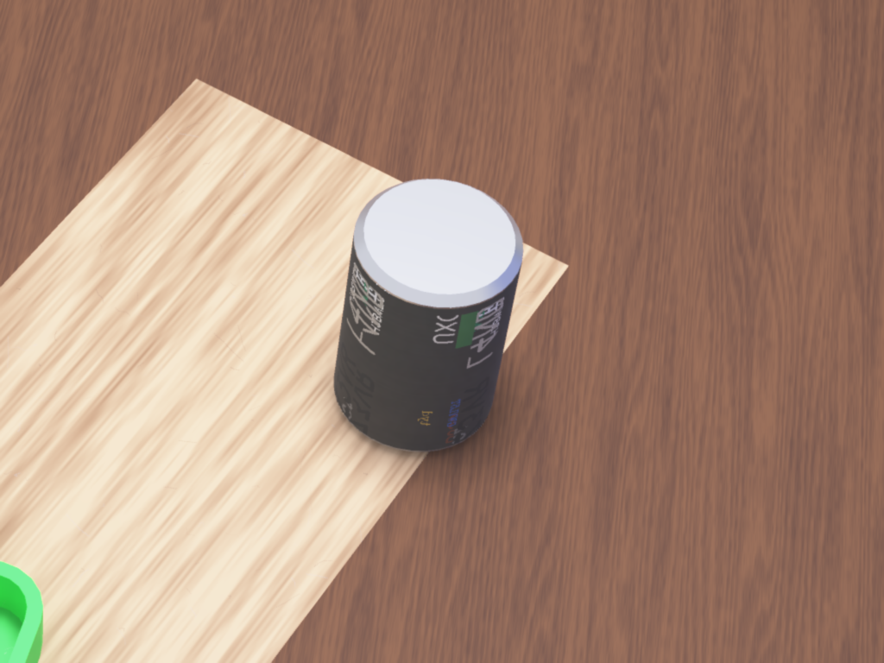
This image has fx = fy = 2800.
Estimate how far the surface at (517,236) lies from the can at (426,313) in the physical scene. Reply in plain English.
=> The distance of the can at (426,313) from the surface at (517,236) is about 0.2 feet.
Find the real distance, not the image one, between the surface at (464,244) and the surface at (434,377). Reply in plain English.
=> Measured in 3D, the distance from the surface at (464,244) to the surface at (434,377) is 0.2 feet.
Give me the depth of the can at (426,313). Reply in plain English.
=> Seen from the camera, the can at (426,313) lies at a depth of 3.9 feet.
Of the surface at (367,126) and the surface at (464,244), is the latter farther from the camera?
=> No.
